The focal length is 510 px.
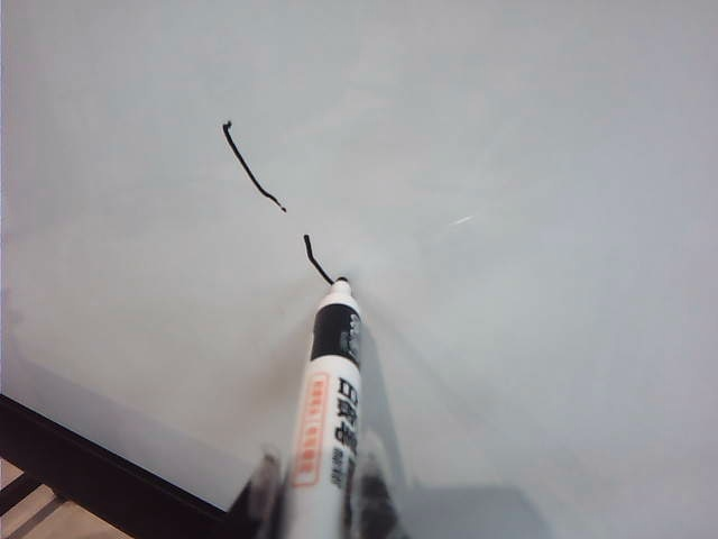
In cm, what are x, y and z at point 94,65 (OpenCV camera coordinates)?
(-10.8, -8.0, 20.4)

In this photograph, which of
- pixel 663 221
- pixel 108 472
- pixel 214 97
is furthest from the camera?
pixel 108 472

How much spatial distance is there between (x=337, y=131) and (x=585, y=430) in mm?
124

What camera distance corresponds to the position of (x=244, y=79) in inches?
6.78

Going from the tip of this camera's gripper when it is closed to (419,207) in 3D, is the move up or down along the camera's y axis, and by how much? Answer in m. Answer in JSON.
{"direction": "up", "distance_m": 0.056}

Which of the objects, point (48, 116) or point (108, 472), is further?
point (108, 472)

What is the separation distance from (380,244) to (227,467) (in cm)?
18.1

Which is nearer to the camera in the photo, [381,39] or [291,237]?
[381,39]

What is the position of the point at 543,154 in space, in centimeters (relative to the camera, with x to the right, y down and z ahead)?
(4.7, -3.0, 13.6)

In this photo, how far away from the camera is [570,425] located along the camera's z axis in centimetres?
16.6

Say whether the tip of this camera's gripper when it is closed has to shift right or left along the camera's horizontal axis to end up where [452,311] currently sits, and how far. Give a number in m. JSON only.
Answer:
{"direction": "right", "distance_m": 0.038}

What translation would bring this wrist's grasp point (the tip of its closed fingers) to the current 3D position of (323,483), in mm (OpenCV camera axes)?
(2, -1, -9)

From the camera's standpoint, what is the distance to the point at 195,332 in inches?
9.73

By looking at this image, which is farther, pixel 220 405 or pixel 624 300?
pixel 220 405

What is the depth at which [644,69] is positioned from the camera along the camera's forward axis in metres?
0.117

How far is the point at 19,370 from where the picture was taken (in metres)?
0.376

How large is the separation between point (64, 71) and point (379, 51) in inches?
5.81

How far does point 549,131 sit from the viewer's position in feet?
0.436

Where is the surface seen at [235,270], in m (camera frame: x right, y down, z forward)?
(-0.055, 0.001, 0.215)

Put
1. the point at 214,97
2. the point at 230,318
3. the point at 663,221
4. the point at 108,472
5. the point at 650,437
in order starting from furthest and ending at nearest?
the point at 108,472 → the point at 230,318 → the point at 214,97 → the point at 650,437 → the point at 663,221

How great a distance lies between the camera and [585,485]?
17.3 cm

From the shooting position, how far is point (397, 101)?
149 millimetres

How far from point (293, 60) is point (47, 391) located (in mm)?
328

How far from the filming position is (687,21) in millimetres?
110

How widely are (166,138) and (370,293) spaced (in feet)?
0.334

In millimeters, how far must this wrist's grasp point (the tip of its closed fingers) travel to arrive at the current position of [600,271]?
94

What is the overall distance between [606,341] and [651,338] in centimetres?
1.2
